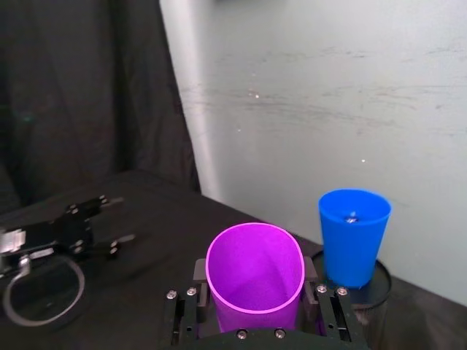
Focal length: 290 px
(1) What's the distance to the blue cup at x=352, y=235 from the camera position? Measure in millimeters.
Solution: 236 mm.
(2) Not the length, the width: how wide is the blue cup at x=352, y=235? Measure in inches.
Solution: 2.0 in.
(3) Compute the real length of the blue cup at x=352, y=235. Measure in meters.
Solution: 0.093 m.
